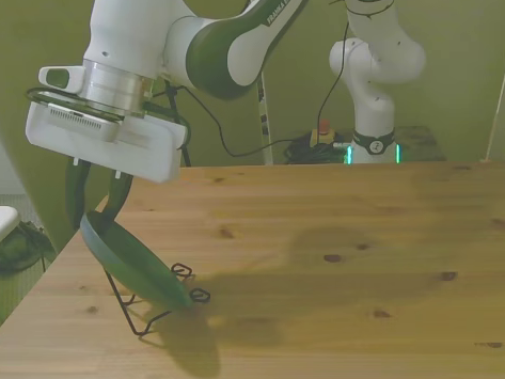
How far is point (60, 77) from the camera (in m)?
0.511
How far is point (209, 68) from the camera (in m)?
0.508
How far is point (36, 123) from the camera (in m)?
0.537
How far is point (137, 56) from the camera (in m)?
0.505
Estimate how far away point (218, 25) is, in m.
0.509
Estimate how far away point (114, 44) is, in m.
0.491
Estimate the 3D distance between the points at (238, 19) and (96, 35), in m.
0.168
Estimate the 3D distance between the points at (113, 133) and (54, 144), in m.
0.081
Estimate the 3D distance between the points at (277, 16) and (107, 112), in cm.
25.4
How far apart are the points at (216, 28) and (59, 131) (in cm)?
24.4
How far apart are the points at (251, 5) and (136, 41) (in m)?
0.155
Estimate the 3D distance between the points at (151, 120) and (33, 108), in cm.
15.2
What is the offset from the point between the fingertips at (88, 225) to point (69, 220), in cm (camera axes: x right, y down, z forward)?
-1.9, -0.8, -1.0
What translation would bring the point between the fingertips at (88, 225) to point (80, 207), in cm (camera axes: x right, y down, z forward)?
-1.3, -2.5, 0.5
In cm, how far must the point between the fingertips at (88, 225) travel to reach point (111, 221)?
3.5
